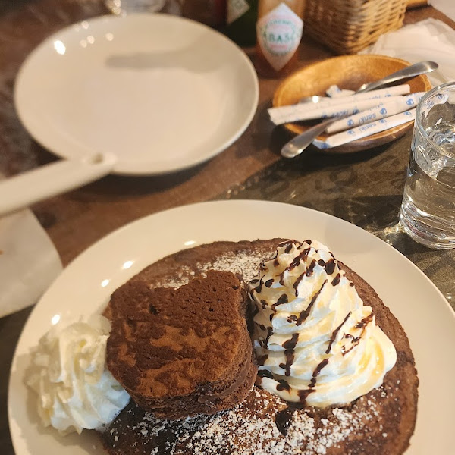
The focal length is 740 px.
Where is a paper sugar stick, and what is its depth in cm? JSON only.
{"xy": [331, 105], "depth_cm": 51.7}
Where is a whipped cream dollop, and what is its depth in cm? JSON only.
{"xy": [315, 330], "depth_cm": 38.2}
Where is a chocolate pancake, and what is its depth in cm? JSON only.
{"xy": [264, 407], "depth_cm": 38.7}
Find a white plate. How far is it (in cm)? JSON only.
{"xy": [137, 91], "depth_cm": 56.4}
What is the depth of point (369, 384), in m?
0.389
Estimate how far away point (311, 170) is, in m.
0.514
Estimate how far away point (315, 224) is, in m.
0.463
